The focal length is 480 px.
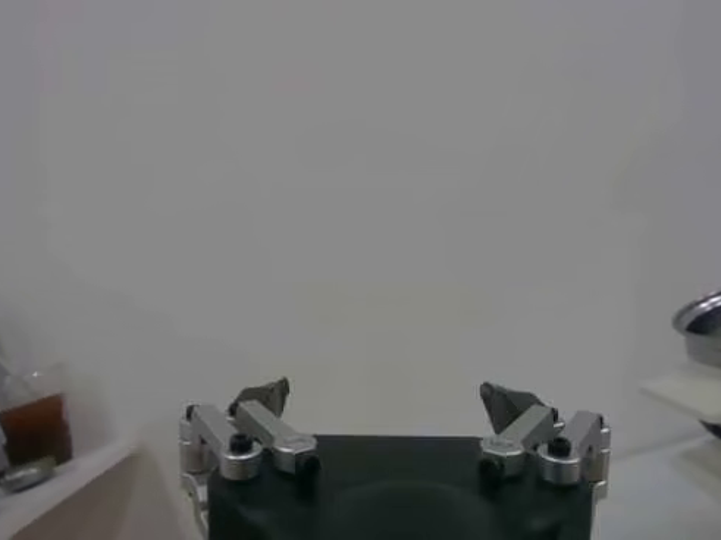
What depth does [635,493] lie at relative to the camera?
21.24 inches

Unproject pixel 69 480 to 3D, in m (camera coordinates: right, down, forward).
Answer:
(-0.330, 0.239, 0.547)

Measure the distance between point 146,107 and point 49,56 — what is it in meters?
0.149

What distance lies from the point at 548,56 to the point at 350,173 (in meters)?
0.295

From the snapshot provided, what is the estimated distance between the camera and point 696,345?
33.2 cm

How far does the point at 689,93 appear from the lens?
603 mm

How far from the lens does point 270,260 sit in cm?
64.4

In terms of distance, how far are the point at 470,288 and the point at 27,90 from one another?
0.649 meters

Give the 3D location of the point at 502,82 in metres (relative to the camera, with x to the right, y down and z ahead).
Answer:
(0.183, -0.240, 0.617)

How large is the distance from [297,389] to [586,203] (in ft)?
1.480

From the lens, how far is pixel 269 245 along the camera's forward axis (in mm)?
643

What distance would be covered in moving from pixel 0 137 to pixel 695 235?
0.927 metres

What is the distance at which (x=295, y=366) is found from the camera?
64.9 cm

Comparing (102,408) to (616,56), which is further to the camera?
(102,408)

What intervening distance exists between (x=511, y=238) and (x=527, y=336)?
0.130m

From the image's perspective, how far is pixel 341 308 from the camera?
64.2cm

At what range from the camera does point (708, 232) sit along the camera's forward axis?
606 mm

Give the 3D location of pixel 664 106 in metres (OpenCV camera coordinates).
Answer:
(0.388, -0.209, 0.606)

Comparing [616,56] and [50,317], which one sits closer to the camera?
[616,56]

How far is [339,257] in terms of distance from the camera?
639mm
